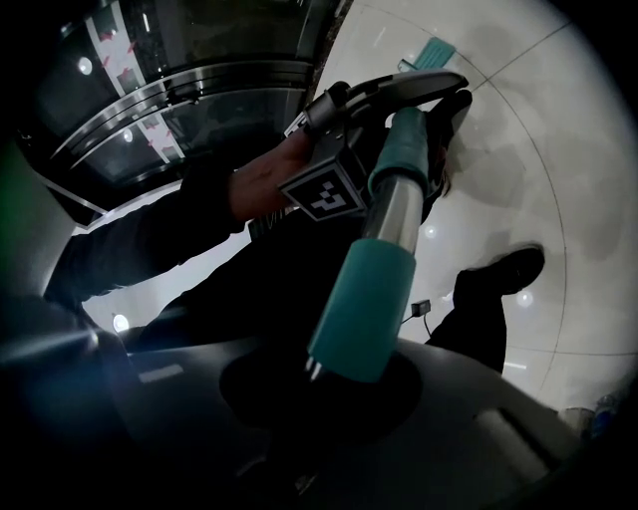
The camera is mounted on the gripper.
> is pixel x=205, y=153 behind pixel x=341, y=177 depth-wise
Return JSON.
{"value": true}
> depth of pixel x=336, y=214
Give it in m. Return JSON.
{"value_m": 0.136}
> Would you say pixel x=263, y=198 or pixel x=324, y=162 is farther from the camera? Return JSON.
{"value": "pixel x=263, y=198"}
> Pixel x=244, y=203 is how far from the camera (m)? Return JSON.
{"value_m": 0.143}
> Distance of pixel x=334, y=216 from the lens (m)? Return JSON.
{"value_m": 0.138}
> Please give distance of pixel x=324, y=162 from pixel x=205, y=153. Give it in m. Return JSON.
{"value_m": 2.128}
